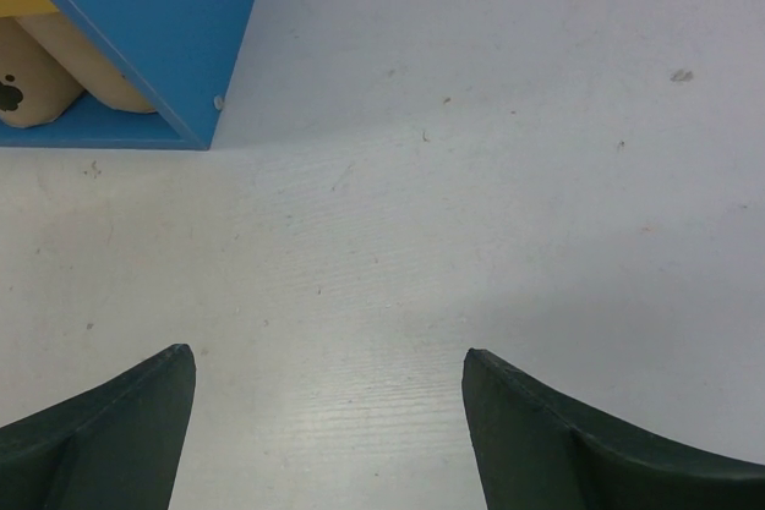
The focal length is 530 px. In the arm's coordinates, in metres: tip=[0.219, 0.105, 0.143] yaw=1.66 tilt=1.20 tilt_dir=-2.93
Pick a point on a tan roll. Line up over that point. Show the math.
Tan roll: pixel (54, 31)
Spot straight below the gripper: (410, 408)
Offset right in the image ~ -0.198 m
Offset up in the image ~ 0.225 m
Image right, in the arm's axes = (cos(yaw), sin(yaw)) = (cos(1.66), sin(1.66)) = (-0.089, 0.996)
Image up, in the arm's axes = (-sin(yaw), cos(yaw)) = (-0.996, -0.089)
Move = offset right * image right + offset up * image up = -0.198 * (-0.089, 0.996) + 0.225 * (-0.996, -0.089) = (-0.206, -0.217) m
New position = tip + move = (0.219, 0.105) + (-0.206, -0.217) = (0.013, -0.112) m
Distance to move = sqrt((-0.206)**2 + (-0.217)**2) = 0.299 m
Lined up to begin with (within 0.02 m)? 0.299 >= 0.02, so no
